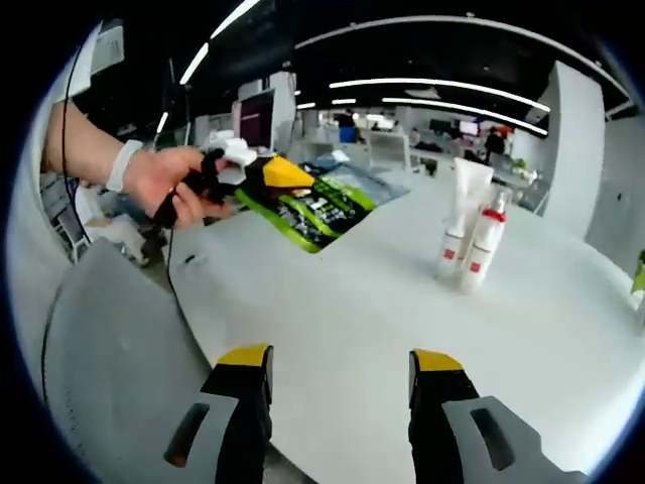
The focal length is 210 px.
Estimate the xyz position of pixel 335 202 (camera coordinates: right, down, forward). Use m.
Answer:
(-0.001, -0.044, 0.184)

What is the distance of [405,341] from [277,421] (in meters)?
0.161

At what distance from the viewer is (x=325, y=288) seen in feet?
0.968

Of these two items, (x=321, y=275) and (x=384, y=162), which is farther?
(x=384, y=162)

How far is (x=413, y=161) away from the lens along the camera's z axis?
2.237 m

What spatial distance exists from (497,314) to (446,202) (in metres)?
0.508

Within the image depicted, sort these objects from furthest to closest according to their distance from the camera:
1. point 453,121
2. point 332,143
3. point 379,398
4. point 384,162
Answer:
1. point 453,121
2. point 332,143
3. point 384,162
4. point 379,398

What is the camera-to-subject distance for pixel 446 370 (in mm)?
76

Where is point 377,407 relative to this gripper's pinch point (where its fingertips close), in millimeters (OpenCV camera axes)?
(27, 87, 27)

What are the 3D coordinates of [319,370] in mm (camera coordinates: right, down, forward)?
(-16, 119, 191)

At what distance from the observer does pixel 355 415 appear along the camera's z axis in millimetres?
149

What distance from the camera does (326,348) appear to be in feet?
0.701

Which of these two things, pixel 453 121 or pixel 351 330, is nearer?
pixel 351 330

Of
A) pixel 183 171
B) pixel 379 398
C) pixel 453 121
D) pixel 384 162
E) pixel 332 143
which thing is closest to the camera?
pixel 379 398

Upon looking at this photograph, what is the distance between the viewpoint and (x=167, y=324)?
0.663ft

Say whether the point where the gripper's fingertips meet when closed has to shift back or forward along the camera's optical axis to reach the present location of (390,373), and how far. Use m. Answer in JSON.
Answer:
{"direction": "forward", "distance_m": 0.058}

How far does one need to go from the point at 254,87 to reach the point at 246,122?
388.4 cm

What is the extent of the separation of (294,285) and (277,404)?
0.172 m

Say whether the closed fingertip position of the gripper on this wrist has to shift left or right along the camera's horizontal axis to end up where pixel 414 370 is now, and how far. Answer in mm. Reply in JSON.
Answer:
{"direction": "right", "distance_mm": 24}

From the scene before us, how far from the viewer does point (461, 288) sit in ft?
0.919

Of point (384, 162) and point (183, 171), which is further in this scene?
point (384, 162)

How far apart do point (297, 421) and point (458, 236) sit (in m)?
0.290

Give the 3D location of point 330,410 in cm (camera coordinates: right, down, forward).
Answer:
(-0.5, 14.3, 15.3)

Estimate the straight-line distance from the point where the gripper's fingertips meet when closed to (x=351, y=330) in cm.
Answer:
11.3

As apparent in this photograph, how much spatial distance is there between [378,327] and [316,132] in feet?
11.180

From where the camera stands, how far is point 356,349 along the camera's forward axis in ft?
0.697

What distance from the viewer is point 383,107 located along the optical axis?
13.597ft
